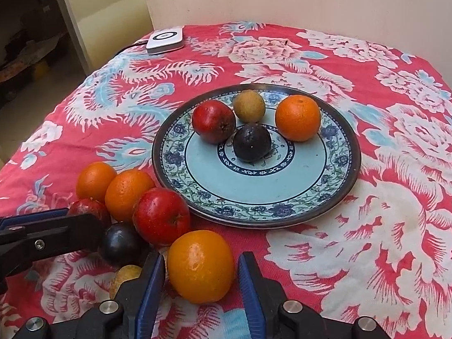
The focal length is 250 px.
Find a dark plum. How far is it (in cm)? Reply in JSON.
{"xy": [252, 143], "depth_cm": 16.2}
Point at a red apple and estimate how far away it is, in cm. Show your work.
Pixel: (213, 121)
Endpoints: (197, 105), (229, 136)
Span in the image = √((229 - 197)² + (136 - 105)²) = 45 px
Actual span ≈ 3.3 cm
Distance from the camera = focal length × actual span / span in the image = 250 × 3.3 / 45 = 18.3 cm
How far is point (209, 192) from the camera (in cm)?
16.1
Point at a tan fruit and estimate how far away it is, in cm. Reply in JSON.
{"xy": [248, 106], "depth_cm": 18.5}
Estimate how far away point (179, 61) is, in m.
0.315
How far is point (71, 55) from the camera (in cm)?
239.3
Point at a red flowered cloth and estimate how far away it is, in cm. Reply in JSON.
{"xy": [388, 247], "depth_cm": 11.9}
